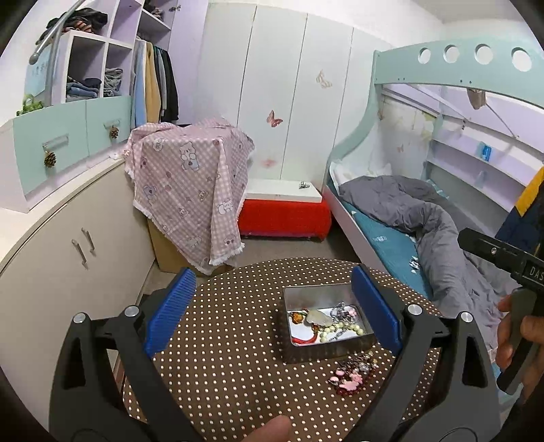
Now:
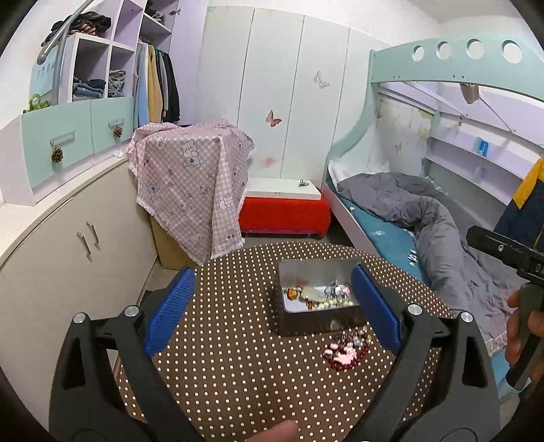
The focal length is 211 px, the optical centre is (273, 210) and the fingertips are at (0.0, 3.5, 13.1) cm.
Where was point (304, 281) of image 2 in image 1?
[309, 302]
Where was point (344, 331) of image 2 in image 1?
[350, 356]
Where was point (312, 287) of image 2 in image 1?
[318, 309]
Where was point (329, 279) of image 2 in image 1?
[335, 300]
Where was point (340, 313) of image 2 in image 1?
[346, 341]
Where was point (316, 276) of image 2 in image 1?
[322, 296]
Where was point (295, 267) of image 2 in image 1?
[301, 289]
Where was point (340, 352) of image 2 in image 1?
[345, 379]
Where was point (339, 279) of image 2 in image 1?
[345, 301]
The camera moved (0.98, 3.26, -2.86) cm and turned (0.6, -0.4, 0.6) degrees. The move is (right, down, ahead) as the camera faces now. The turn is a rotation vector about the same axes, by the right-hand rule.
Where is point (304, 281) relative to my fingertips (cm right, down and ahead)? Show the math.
In image 1: (309, 302)
Lens distortion: too large to triangulate
Depth by eye ≈ 33.2 cm
Right of the camera ≈ 5.2 cm
Down from the camera ≈ 11.8 cm
Offset = (right, down, depth) - fingertips = (5.2, 11.8, 33.2) - (0.0, 3.5, 13.1) = (5.2, 8.3, 20.1) cm
Between the fingers? no
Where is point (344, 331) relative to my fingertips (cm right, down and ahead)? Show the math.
In image 1: (350, 356)
Lens distortion: too large to triangulate
Depth by eye ≈ 26.5 cm
Right of the camera ≈ 10.7 cm
Down from the camera ≈ 18.2 cm
Offset = (right, down, depth) - fingertips = (10.7, 18.2, 26.5) - (0.0, 3.5, 13.1) = (10.7, 14.7, 13.4) cm
Between the fingers? no
